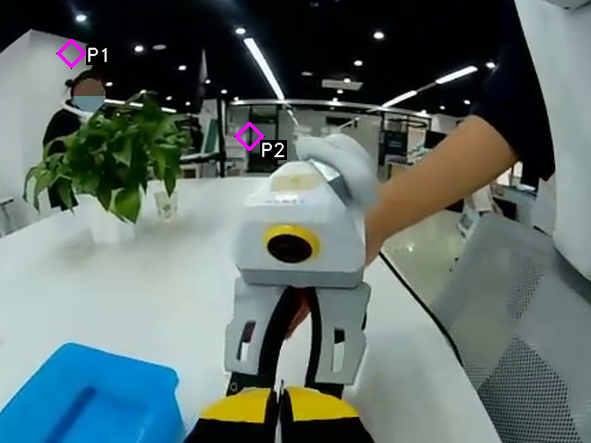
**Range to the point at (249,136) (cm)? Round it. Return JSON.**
{"estimate_cm": 548}

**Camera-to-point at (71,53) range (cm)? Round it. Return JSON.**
{"estimate_cm": 223}

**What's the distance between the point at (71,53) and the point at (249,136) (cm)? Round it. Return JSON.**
{"estimate_cm": 369}

